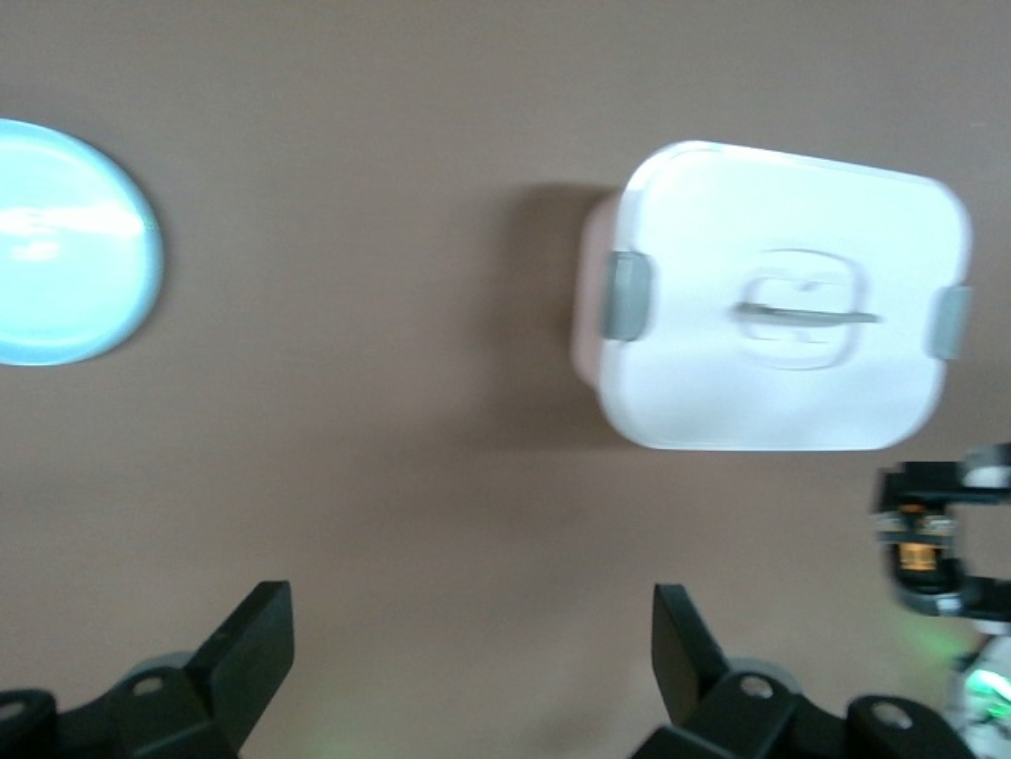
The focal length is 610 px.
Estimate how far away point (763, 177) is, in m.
0.465
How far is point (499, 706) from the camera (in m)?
0.681
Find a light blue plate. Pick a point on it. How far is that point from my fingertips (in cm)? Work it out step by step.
Where the fingertips would meet: pixel (472, 618), depth ≈ 16.4 cm
Light blue plate: pixel (79, 230), depth ≈ 48.5 cm
Ahead = object depth - fingertip depth = 48.5 - 16.4 = 32.1 cm
Right of the fingertips ≈ -33.4 cm
Down from the fingertips ≈ -18.7 cm
Distance = √(ahead² + right² + down²) = √(32.1² + (-33.4)² + (-18.7)²) = 50.0 cm
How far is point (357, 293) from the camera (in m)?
0.555
